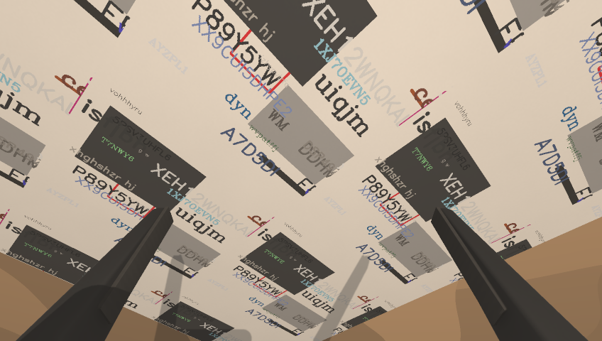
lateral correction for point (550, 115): right
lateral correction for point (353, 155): right
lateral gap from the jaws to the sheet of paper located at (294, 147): 0.3 centimetres left
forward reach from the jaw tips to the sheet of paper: 2.2 centimetres
